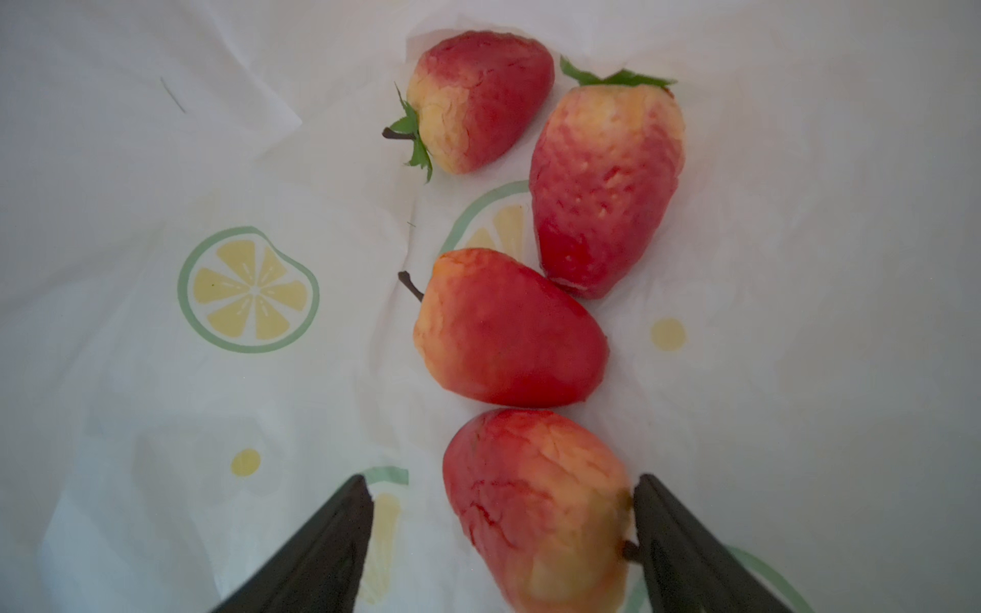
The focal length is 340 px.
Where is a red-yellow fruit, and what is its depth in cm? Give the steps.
Pixel: (536, 481)
Edge pixels: (454, 511), (631, 511)
Apparent span = 631 - 454 = 177 px
Real span ≈ 5.4 cm
Depth = focal length * real span / apparent span = 340 * 5.4 / 177 = 10.4 cm
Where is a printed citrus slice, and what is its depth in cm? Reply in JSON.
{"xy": [267, 311], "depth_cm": 20.4}
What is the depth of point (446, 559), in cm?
13.8
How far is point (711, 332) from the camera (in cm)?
12.6
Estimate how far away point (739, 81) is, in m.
0.146
